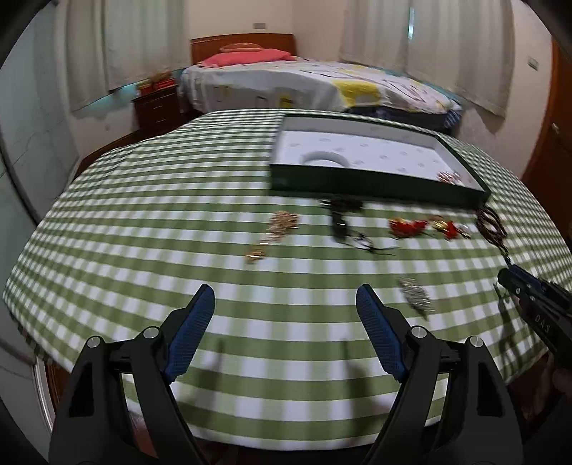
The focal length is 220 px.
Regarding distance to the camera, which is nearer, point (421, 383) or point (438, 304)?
point (421, 383)

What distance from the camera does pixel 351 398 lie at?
107 mm

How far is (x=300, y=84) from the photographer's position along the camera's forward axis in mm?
640

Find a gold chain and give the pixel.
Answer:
[279, 229]

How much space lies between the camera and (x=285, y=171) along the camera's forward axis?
0.24 m

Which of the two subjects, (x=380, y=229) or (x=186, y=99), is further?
(x=186, y=99)

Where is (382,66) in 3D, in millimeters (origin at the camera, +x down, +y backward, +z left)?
(-1476, -1431, -862)

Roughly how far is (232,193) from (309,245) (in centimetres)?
11.7

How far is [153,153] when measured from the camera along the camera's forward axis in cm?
35.7

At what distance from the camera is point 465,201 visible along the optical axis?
0.23 m

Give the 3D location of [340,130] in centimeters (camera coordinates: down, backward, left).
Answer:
(-19.5, -38.6, -10.3)

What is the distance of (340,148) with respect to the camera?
1.123 feet

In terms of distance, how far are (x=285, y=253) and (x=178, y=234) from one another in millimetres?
111

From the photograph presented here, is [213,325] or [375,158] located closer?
[213,325]

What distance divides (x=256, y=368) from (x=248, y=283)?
0.225 feet

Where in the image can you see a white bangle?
(325,156)

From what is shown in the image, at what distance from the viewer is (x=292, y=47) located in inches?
84.75

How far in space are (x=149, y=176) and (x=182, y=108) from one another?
2245 millimetres

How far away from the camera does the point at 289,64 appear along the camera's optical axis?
53.38 inches
